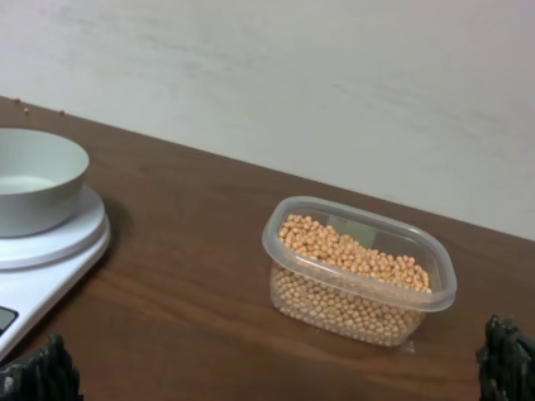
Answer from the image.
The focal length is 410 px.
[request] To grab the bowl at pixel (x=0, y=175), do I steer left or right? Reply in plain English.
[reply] Pretty sure it's left.
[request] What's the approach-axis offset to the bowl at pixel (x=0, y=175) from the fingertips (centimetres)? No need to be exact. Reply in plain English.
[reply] Around 28 centimeters forward.
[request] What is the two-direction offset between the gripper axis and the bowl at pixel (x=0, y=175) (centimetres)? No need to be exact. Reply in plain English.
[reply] Shift 24 centimeters left and 4 centimeters down.
